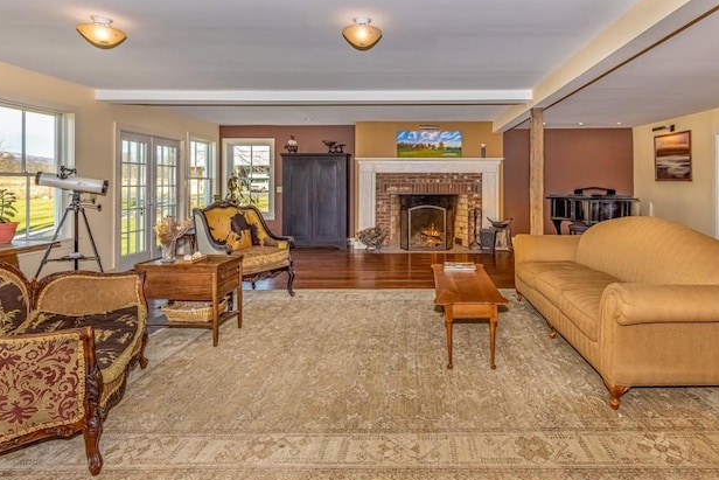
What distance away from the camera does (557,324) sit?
137 inches

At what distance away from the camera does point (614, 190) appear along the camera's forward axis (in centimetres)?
935

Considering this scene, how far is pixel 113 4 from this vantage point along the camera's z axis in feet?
11.4

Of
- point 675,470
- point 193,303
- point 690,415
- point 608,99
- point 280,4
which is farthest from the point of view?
point 608,99

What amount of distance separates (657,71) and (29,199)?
708cm

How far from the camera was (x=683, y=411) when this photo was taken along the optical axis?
8.13 ft

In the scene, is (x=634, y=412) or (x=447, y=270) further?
(x=447, y=270)

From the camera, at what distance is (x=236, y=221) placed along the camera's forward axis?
217 inches

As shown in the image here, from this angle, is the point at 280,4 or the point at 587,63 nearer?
the point at 280,4

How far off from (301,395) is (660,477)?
5.60 ft

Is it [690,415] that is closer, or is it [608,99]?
[690,415]

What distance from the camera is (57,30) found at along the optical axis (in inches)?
160

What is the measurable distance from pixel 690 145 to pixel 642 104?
197cm

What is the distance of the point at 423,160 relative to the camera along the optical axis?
931 centimetres

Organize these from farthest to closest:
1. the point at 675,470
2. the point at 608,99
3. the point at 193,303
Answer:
the point at 608,99
the point at 193,303
the point at 675,470

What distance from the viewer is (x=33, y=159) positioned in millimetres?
5436

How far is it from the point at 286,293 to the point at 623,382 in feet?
11.5

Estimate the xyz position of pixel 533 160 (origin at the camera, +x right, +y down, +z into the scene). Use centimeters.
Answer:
(234, -107, 648)

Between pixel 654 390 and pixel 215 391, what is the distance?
2.50 metres

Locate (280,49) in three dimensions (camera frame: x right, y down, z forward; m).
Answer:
(-0.75, -1.80, 4.55)

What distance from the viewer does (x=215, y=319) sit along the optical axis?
3571mm

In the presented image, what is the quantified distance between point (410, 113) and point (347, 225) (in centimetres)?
252

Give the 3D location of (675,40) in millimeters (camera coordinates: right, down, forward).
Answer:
(2679, -1694, 4106)
